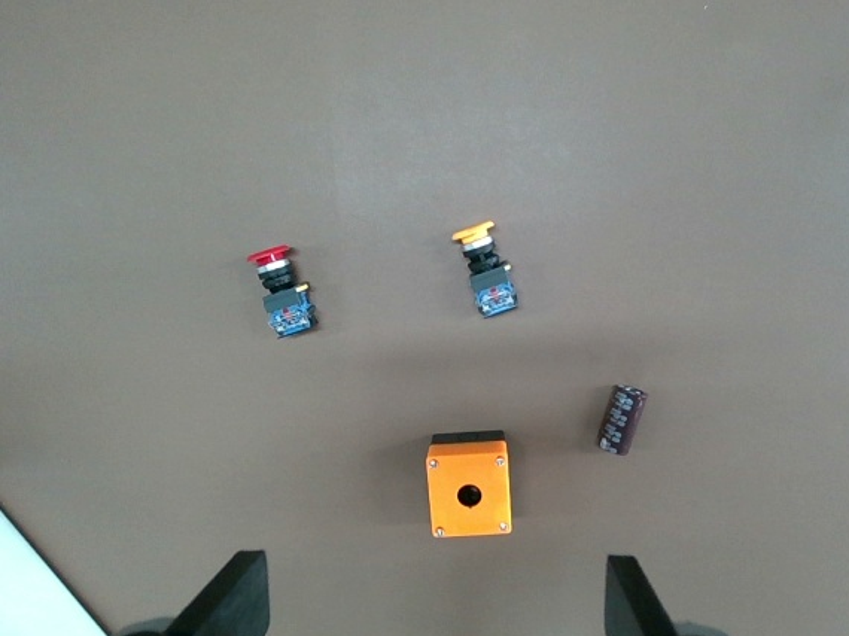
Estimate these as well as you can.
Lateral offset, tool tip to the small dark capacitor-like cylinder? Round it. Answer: 15 centimetres to the right.
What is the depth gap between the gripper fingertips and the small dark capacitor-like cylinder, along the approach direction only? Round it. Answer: 37 centimetres.
